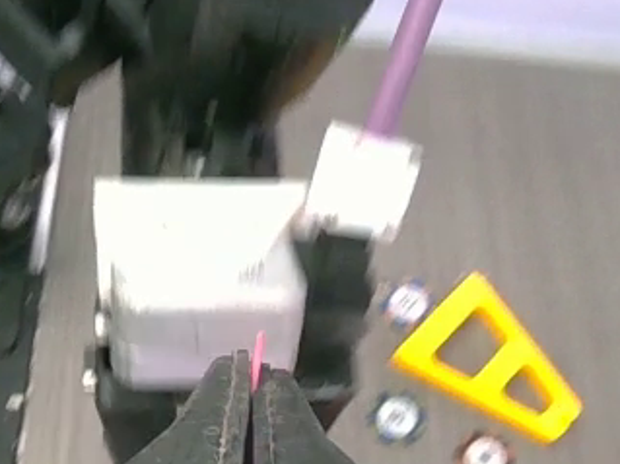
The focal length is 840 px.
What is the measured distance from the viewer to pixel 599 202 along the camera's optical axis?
28.81 inches

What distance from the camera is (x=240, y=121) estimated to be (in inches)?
10.29

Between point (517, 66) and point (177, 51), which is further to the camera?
point (517, 66)

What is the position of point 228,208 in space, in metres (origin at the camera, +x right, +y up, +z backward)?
(-0.020, 0.005, -0.200)

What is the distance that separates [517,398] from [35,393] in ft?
1.13

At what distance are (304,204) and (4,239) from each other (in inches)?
17.34

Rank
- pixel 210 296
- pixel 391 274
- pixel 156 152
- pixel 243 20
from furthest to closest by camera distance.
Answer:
1. pixel 391 274
2. pixel 156 152
3. pixel 243 20
4. pixel 210 296

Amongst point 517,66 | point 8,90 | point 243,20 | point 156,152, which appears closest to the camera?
point 243,20

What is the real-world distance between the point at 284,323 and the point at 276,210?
2.9 cm

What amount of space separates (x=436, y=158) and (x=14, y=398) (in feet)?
1.29

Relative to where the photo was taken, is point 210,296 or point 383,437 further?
point 383,437

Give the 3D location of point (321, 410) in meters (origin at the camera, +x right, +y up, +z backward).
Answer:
(0.003, -0.052, -0.244)

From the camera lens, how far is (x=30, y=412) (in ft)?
1.81

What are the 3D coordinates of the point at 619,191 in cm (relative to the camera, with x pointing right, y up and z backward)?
(26.5, 3.4, -74.1)

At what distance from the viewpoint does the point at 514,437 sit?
60.1 cm

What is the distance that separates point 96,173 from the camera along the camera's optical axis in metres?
0.66

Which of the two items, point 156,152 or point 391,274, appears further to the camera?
point 391,274

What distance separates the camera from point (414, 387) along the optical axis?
23.98 inches

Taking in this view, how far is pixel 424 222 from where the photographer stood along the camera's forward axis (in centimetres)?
69.0

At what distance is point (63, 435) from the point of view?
54.5cm

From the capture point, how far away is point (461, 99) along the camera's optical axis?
769 millimetres

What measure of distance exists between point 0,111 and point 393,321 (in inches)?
12.39

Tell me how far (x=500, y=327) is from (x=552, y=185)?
0.529 ft
